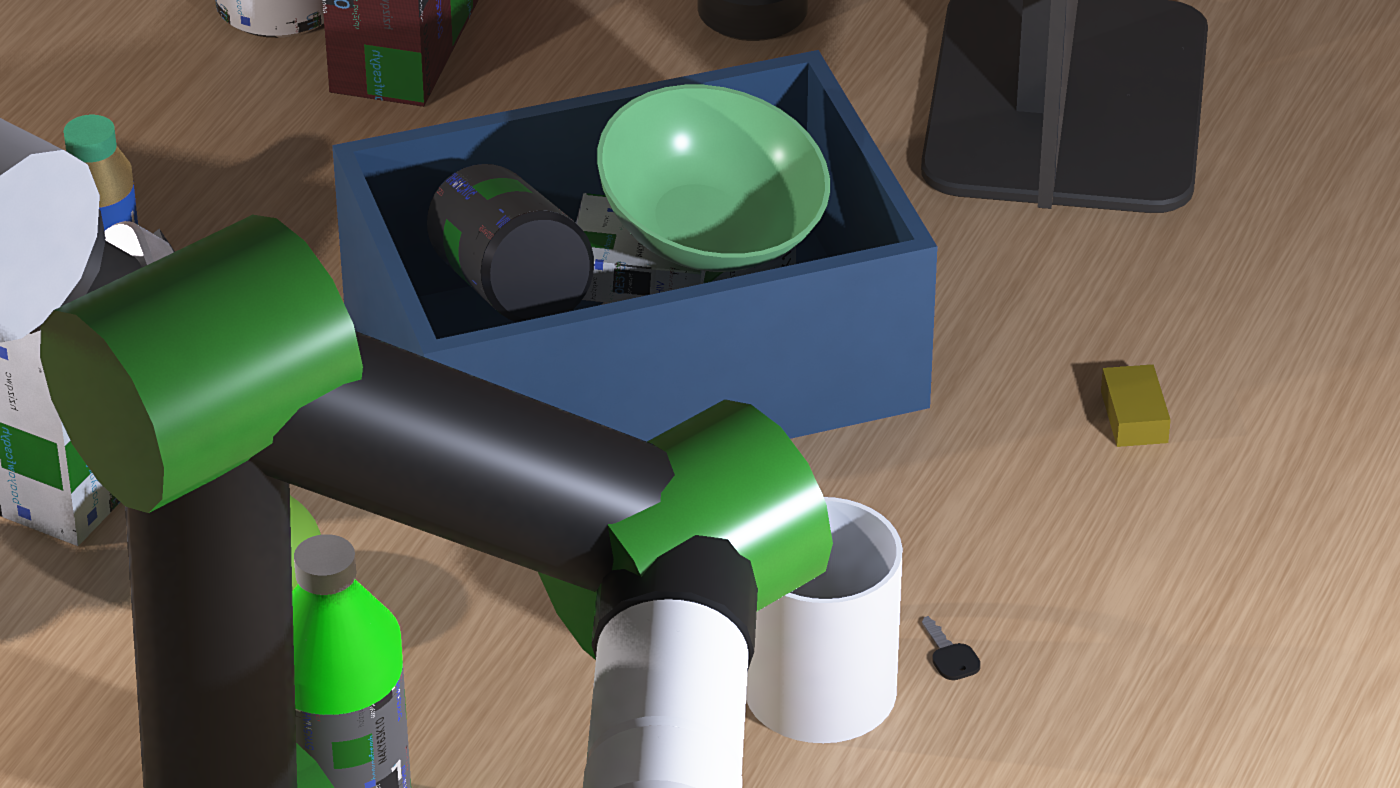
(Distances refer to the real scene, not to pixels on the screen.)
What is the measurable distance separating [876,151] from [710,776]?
737 mm

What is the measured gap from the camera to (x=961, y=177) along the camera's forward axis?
2552mm

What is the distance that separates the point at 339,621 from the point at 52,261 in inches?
9.61

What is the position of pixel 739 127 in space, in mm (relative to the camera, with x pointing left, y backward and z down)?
(-23, -2403, -155)

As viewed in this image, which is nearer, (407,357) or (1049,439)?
(407,357)

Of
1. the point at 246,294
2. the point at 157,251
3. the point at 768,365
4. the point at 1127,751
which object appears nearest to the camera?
the point at 246,294

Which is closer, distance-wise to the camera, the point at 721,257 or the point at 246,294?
the point at 246,294

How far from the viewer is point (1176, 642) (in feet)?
7.380

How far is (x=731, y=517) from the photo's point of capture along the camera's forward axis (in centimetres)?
183.1

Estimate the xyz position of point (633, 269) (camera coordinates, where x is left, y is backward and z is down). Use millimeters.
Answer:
(38, -2356, -71)

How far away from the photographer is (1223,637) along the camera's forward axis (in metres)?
2.252

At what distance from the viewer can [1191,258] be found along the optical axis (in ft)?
8.222

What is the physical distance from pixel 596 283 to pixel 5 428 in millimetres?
346

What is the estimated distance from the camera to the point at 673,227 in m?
2.374

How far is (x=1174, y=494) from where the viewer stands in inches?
92.20

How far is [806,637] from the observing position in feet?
7.029

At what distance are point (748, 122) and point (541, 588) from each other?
313 mm

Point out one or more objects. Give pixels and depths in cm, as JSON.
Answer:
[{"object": "bottle", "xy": [347, 671], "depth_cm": 203.7}, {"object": "monitor", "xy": [1106, 108], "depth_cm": 260.6}]
